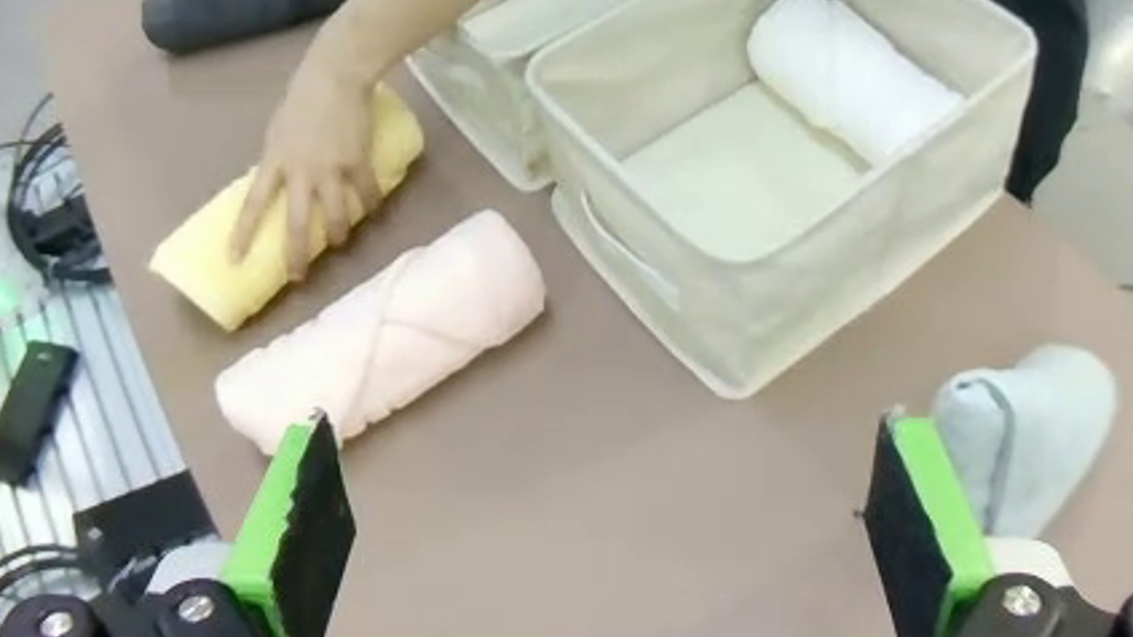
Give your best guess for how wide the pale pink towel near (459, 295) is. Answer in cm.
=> 7.8 cm
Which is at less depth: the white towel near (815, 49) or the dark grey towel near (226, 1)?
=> The white towel
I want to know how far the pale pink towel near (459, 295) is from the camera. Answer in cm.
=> 60.4 cm
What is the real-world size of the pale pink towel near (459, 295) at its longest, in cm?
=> 21.4 cm
